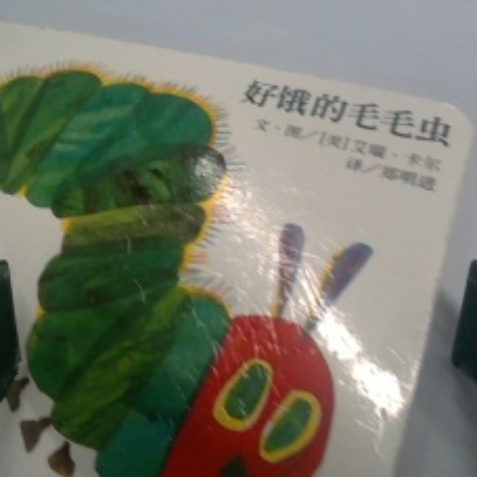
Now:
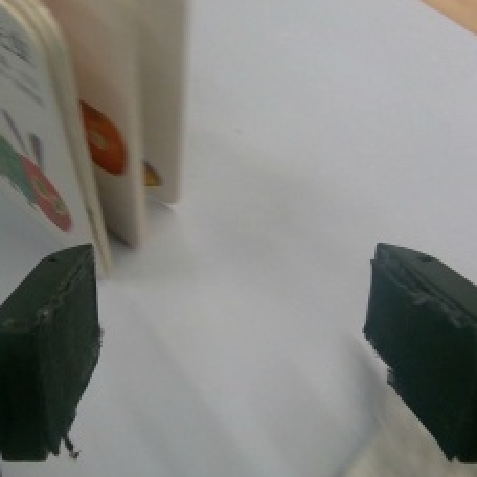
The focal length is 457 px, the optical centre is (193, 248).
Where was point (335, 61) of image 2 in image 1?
out of view
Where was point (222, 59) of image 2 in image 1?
out of view
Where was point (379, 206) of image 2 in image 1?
out of view
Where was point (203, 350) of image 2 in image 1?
out of view
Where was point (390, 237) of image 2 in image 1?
out of view
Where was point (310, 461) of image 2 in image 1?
out of view
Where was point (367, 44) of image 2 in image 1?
out of view
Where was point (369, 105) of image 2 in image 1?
out of view
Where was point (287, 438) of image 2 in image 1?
out of view
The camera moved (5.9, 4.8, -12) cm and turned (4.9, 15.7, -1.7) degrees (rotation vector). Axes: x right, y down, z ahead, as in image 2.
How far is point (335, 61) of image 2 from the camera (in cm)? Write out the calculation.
In image 1: out of view, so can't triangulate
Depth by eye ≈ 29.6 cm
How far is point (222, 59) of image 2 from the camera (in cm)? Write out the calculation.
In image 1: out of view, so can't triangulate
Depth by eye ≈ 28.9 cm
